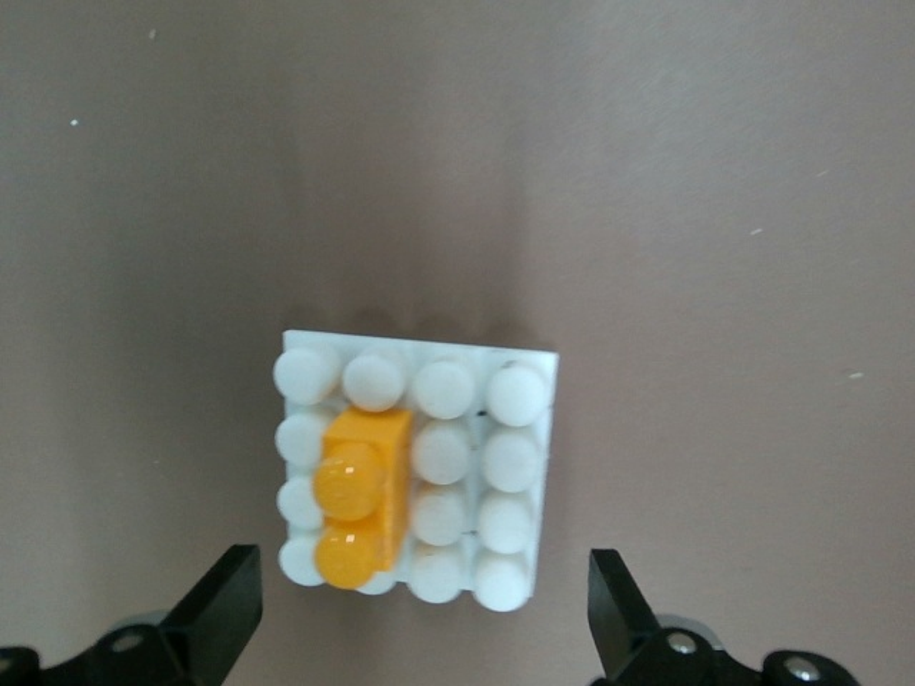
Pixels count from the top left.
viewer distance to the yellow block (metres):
0.211
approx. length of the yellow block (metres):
0.073
